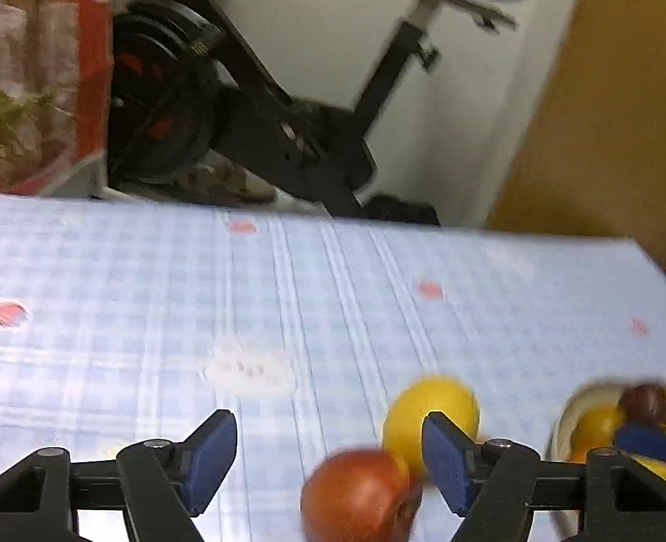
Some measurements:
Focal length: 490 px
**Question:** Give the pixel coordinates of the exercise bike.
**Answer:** (271,115)

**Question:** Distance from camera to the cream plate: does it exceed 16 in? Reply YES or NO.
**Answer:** NO.

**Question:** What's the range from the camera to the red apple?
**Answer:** 8.0 in.

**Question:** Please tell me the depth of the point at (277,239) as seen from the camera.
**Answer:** 17.3 in.

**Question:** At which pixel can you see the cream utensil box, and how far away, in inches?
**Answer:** I'd need a view that shows the cream utensil box, and this one doesn't.

